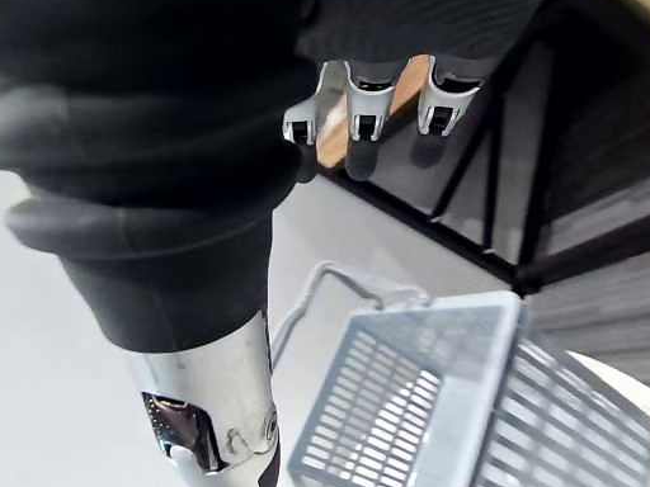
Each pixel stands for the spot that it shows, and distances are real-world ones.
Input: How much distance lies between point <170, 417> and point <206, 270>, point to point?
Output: 41mm
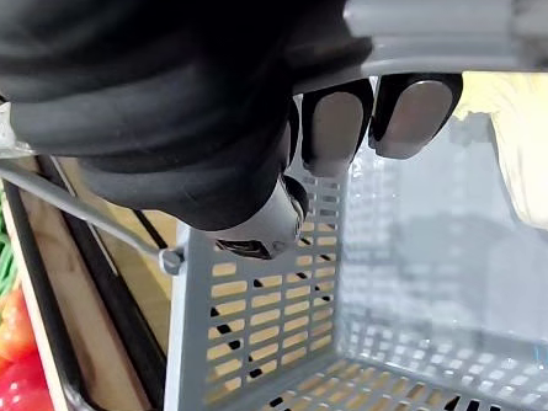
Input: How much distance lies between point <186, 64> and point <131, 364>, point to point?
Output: 423mm
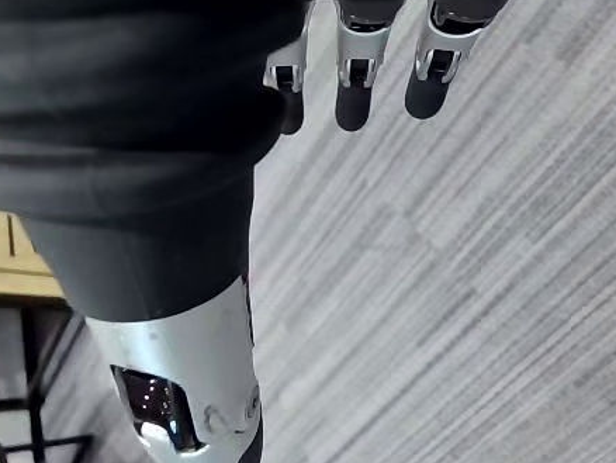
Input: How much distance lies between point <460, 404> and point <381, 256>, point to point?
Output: 270mm
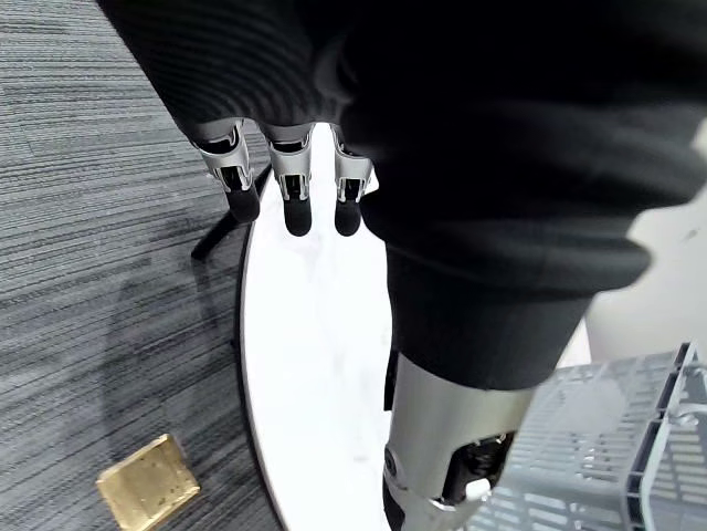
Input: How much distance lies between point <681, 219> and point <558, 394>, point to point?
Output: 503mm
